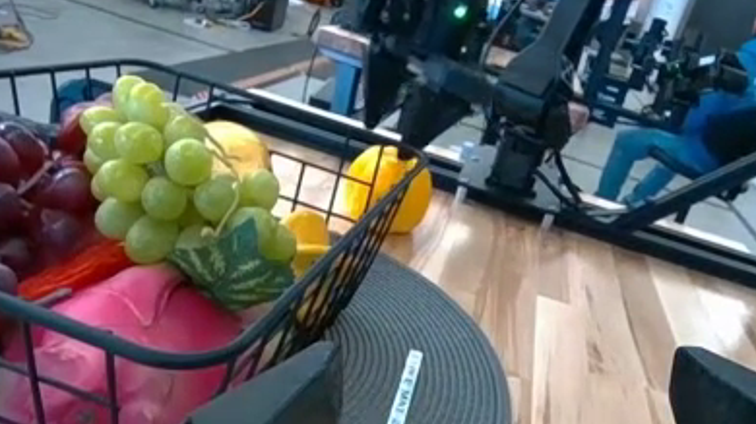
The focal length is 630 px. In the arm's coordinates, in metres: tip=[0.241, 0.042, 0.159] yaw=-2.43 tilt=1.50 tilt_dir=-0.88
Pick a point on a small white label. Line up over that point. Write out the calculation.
Small white label: pixel (396, 423)
Spot straight below the gripper: below the image
Offset right in the image ≈ -0.003 m
Offset up in the image ≈ 0.206 m
Image right, in the arm's axes = (cos(yaw), sin(yaw)) = (cos(-2.43), sin(-2.43)) = (-0.757, -0.653)
Image up, in the arm's axes = (-sin(yaw), cos(yaw)) = (0.653, -0.757)
Move = offset right × image right + offset up × image up = -0.003 × (-0.757, -0.653) + 0.206 × (0.653, -0.757) = (0.137, -0.154) m
Target = tip + move = (0.241, 0.042) + (0.137, -0.154) = (0.378, -0.112) m
Distance to move = √(0.137² + (-0.154)²) = 0.206 m
Lined up before moving (within 0.02 m)? 0.206 ≥ 0.02, so no
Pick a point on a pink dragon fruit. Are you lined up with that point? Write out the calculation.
Pink dragon fruit: pixel (142, 306)
Spot straight below the gripper: below the image
Offset right in the image ≈ -0.119 m
Offset up in the image ≈ 0.126 m
Image right, in the arm's axes = (cos(yaw), sin(yaw)) = (cos(-2.43), sin(-2.43)) = (-0.757, -0.653)
Image up, in the arm's axes = (-sin(yaw), cos(yaw)) = (0.653, -0.757)
Move = offset right × image right + offset up × image up = -0.119 × (-0.757, -0.653) + 0.126 × (0.653, -0.757) = (0.172, -0.018) m
Target = tip + move = (0.241, 0.042) + (0.172, -0.018) = (0.413, 0.024) m
Distance to move = √(0.172² + (-0.018)²) = 0.173 m
Lined up (within 0.02 m)? 0.173 ≥ 0.02, so no
